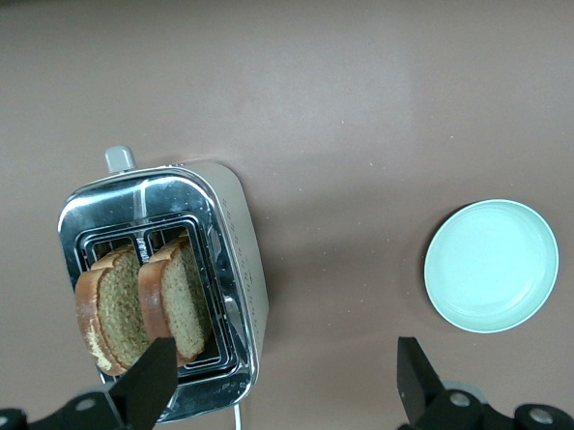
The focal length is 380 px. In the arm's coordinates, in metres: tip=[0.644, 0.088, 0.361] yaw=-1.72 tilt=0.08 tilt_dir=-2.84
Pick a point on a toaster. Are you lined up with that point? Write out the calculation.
Toaster: pixel (145, 208)
Going straight down, the gripper lands at: (295, 205)
Error right in the image: about -0.132 m
Error up in the image: about 0.033 m
Image right, in the arm's axes = (cos(yaw), sin(yaw)) = (cos(-1.72), sin(-1.72)) = (-0.149, -0.989)
Image up, in the arm's axes = (-sin(yaw), cos(yaw)) = (0.989, -0.149)
Move = error right * image right + error up * image up = -0.132 * (-0.149, -0.989) + 0.033 * (0.989, -0.149) = (0.052, 0.126) m
Target = tip + move = (0.644, 0.088) + (0.052, 0.126) = (0.696, 0.214) m
Distance to move = sqrt(0.052^2 + 0.126^2) = 0.136 m
Lined up (within 0.02 m)? 0.136 >= 0.02, so no
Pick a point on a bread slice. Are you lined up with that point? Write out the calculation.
Bread slice: pixel (172, 301)
Going straight down, the gripper lands at: (295, 205)
Error right in the image: about -0.106 m
Error up in the image: about -0.046 m
Image right, in the arm's axes = (cos(yaw), sin(yaw)) = (cos(-1.72), sin(-1.72)) = (-0.149, -0.989)
Image up, in the arm's axes = (-sin(yaw), cos(yaw)) = (0.989, -0.149)
Move = error right * image right + error up * image up = -0.106 * (-0.149, -0.989) + (-0.046) * (0.989, -0.149) = (-0.030, 0.112) m
Target = tip + move = (0.644, 0.088) + (-0.030, 0.112) = (0.614, 0.200) m
Distance to move = sqrt((-0.030)^2 + 0.112^2) = 0.116 m
Lined up (within 0.02 m)? 0.116 >= 0.02, so no
